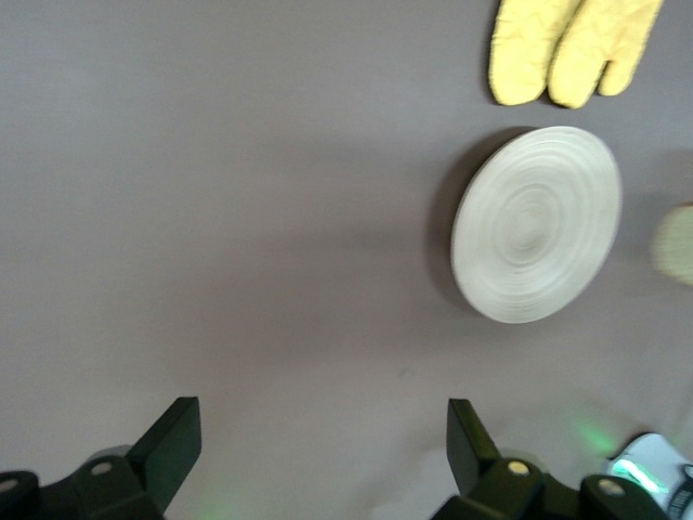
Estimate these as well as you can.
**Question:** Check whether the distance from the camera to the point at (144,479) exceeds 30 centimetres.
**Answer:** no

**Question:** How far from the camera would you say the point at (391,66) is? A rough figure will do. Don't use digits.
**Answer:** fifty-one centimetres

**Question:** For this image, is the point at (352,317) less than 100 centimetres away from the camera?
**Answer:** yes

